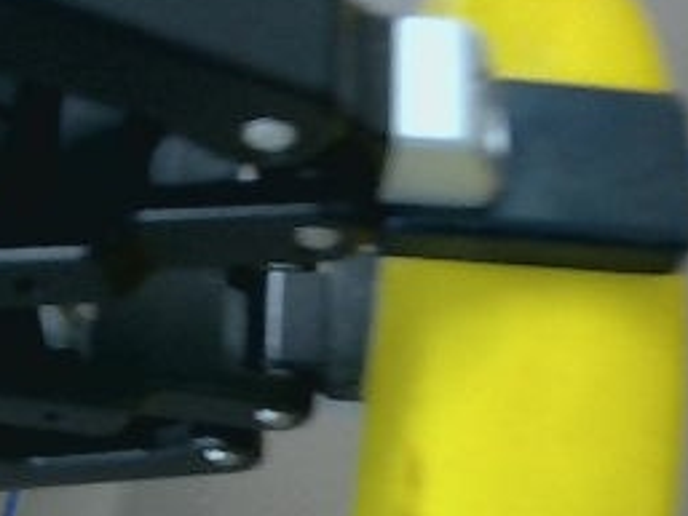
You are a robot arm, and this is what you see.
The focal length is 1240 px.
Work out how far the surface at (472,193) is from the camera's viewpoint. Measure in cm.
The depth of the surface at (472,193) is 16 cm.
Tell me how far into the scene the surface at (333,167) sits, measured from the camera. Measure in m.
From where the picture was taken, the surface at (333,167) is about 0.16 m away.
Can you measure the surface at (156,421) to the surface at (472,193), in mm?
The direct distance between the surface at (156,421) and the surface at (472,193) works out to 86 mm.
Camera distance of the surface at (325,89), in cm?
The depth of the surface at (325,89) is 14 cm.
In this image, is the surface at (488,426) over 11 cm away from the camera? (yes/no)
Yes.
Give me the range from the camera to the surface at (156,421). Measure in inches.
From the lens, the surface at (156,421) is about 9 in away.
